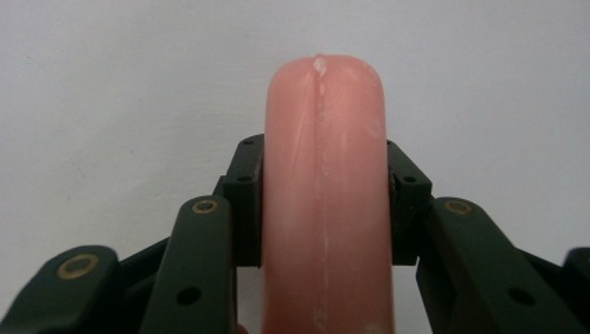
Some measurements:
depth of the surface at (123, 245)	4in.
the surface at (59, 49) z-depth	5in.
the surface at (466, 208) or the surface at (73, 21) farther away	The surface at (73, 21).
proximity winner the surface at (568, 160) vs the surface at (203, 241)	The surface at (203, 241).
depth at the surface at (6, 184)	4in.
